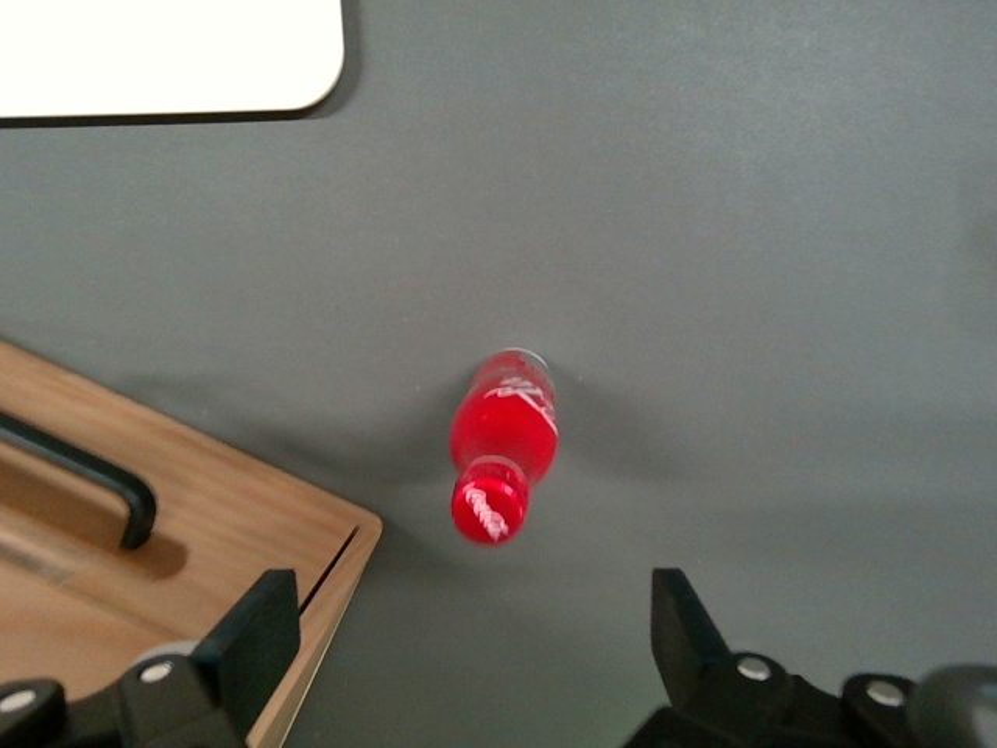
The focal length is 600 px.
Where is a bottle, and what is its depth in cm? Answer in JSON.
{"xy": [503, 432], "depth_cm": 26.4}
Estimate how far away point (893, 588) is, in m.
0.415
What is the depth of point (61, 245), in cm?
38.3
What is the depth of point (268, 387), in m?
0.399
